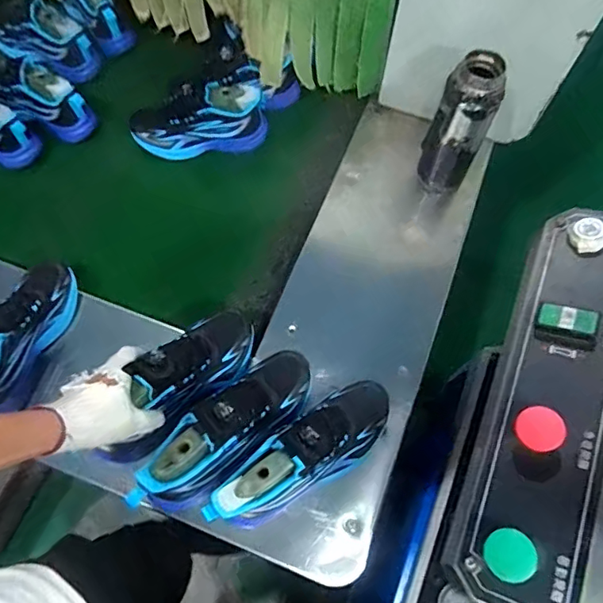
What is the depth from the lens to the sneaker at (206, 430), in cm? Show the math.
Edge pixels: (132, 506), (305, 357)
Real size across the view ~ 28.6 cm
Apparent size = sqrt((305 - 132)**2 + (506 - 357)**2) = 228 px
Focal length ~ 520 px
Distance = focal length * real size / apparent size = 520 * 28.6 / 228 = 65.2 cm
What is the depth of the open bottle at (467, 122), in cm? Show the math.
Edge pixels: (490, 50), (434, 192)
Real size across the view ~ 23.6 cm
Apparent size = sqrt((490 - 434)**2 + (192 - 50)**2) = 153 px
Distance = focal length * real size / apparent size = 520 * 23.6 / 153 = 80.2 cm
